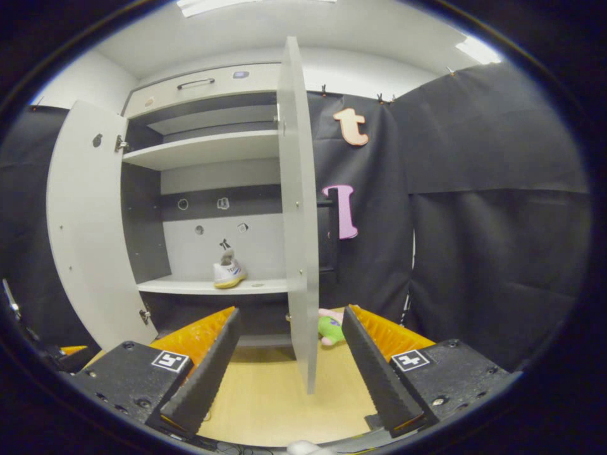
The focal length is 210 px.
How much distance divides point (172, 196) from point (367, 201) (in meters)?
0.940

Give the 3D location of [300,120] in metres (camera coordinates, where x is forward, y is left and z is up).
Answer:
(0.200, 0.002, 0.138)

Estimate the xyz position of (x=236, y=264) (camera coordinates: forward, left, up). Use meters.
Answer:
(0.579, 0.203, -0.127)

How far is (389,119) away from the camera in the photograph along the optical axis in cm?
98.5

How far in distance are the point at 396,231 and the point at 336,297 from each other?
53.5cm

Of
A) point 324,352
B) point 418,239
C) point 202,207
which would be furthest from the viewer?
point 418,239

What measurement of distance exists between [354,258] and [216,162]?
0.860 meters

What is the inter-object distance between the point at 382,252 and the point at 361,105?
0.998m

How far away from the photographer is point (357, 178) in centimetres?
101.2

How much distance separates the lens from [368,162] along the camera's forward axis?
100.4cm

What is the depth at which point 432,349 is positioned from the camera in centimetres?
6.6

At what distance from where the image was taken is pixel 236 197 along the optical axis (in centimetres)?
73.8

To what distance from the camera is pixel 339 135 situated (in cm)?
99.6

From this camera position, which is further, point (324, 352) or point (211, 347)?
point (324, 352)

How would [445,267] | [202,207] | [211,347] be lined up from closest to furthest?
[211,347]
[202,207]
[445,267]

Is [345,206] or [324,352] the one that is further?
[345,206]

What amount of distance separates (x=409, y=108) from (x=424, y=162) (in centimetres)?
37.3

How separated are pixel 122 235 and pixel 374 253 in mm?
1132

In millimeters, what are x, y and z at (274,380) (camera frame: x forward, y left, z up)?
(429, 73, -514)

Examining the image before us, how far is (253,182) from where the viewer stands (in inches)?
29.26

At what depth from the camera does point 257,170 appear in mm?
741

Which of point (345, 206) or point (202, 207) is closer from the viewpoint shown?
point (202, 207)

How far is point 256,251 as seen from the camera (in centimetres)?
77.1
